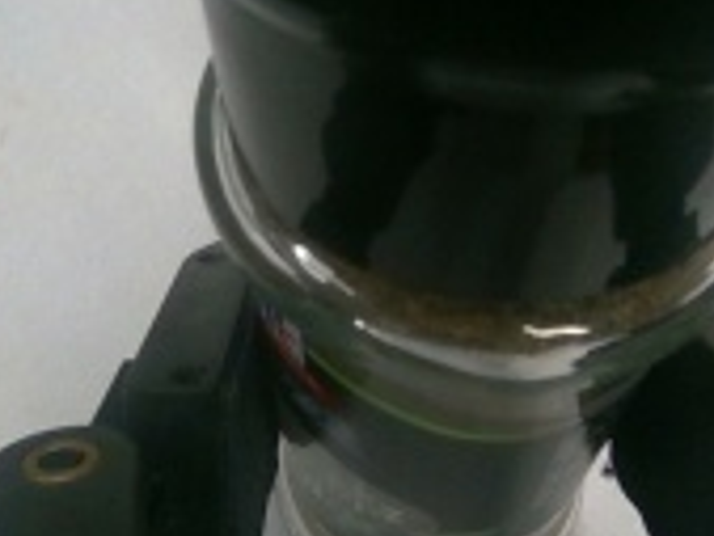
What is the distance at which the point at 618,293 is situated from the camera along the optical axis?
52 mm

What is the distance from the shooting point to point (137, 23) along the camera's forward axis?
0.593 ft

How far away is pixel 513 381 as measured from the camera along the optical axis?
54 mm

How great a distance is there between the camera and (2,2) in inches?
7.25

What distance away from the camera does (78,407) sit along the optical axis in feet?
0.450

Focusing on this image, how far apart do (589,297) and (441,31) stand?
0.020m

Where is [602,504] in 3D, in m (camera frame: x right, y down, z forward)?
(0.034, 0.033, 0.128)

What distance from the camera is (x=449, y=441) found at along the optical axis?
0.062m

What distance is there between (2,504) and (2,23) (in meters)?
0.146

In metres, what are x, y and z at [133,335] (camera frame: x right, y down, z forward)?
(-0.035, 0.011, 0.143)

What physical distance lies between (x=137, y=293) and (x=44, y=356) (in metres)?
0.017

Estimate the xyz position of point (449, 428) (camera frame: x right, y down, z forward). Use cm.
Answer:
(0.6, 1.0, 6.0)

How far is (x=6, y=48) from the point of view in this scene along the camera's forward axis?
6.97 inches

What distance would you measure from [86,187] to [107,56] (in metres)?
0.032

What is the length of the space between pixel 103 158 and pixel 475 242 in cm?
12.8

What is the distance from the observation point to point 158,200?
0.517ft

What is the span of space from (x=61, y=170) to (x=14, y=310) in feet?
0.093

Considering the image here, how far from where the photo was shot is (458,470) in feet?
0.217
